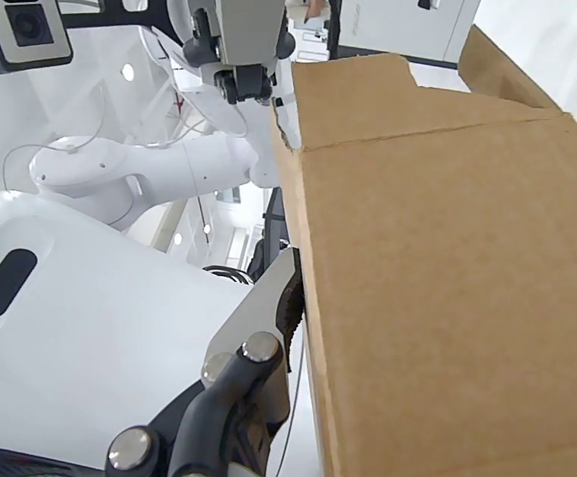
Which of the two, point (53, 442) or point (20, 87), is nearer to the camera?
point (53, 442)

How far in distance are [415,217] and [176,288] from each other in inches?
13.83

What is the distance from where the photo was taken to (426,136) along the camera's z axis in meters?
0.10

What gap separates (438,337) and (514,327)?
0.63 inches

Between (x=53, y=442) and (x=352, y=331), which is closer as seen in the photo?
(x=352, y=331)

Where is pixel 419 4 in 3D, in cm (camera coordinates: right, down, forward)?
(29.5, -54.0, 82.8)

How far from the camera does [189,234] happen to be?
18.680 ft

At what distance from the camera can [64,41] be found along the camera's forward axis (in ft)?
0.63

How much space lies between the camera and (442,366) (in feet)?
0.21

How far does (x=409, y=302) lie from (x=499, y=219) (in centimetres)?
3.2

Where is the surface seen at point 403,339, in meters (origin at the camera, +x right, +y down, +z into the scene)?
(0.021, 0.020, 0.067)

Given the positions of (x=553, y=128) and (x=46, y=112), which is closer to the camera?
(x=553, y=128)

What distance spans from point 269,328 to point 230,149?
1.737ft

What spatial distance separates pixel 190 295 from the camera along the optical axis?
0.40 meters

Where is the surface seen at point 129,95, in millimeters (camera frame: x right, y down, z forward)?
(-2455, -2163, 6011)

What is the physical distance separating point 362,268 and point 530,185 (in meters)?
0.05

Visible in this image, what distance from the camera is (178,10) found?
21.8 cm

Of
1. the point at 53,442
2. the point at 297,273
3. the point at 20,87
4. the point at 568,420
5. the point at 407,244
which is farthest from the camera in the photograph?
the point at 20,87

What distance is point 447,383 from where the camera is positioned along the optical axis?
6.1 centimetres

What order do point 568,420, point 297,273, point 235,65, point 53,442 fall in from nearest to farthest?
point 568,420, point 297,273, point 235,65, point 53,442

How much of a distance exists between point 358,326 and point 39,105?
18.846 ft

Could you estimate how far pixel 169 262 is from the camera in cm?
42.9

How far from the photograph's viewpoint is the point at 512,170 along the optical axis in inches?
3.49
